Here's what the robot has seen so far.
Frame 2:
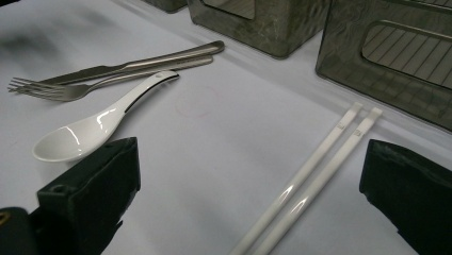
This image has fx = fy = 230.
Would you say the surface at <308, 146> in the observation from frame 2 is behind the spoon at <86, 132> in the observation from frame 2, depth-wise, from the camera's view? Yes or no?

no

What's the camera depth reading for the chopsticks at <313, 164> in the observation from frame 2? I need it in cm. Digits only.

15.7

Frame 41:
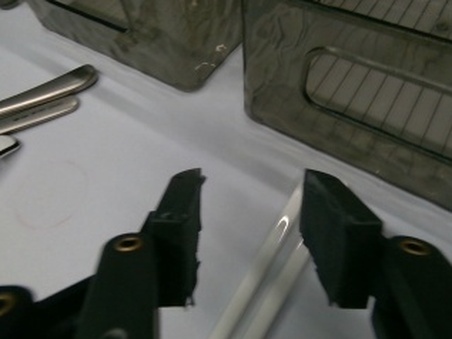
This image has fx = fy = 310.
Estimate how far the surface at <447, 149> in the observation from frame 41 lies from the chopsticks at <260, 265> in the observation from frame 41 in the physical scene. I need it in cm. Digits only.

11.0

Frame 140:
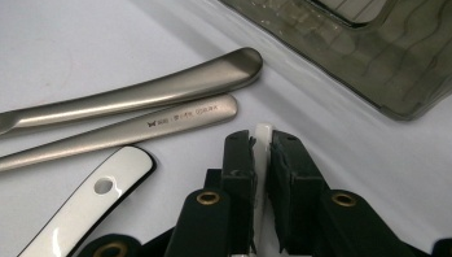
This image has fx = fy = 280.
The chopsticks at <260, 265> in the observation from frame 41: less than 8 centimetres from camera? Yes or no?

no

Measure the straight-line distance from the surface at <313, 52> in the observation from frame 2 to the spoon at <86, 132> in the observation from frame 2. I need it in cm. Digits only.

22.6

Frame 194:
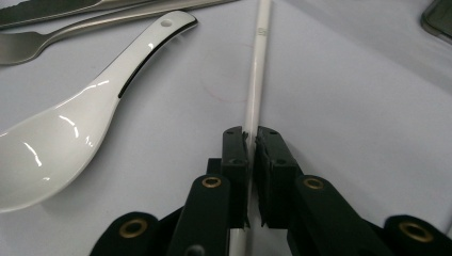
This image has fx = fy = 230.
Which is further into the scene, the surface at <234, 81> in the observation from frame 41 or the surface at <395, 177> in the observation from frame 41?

surface at <234, 81> in the observation from frame 41

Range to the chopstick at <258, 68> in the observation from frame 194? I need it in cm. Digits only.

12.9

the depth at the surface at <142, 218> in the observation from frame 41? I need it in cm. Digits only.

15.0

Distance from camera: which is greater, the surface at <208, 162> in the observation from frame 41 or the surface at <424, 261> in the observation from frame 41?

surface at <208, 162> in the observation from frame 41

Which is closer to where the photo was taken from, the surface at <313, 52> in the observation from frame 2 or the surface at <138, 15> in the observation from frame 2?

surface at <313, 52> in the observation from frame 2

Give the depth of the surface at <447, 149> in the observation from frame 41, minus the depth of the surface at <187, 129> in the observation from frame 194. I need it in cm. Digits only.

3.7

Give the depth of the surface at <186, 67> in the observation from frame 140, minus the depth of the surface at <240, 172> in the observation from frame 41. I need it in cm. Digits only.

-2.4

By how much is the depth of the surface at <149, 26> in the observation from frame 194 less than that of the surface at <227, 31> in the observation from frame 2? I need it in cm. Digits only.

13.4

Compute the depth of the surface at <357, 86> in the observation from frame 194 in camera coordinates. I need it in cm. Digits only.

12.2

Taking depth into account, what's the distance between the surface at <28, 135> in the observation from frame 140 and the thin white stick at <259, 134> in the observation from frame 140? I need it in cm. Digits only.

9.9

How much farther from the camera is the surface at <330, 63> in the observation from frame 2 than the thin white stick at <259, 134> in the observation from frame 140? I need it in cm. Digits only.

9.3

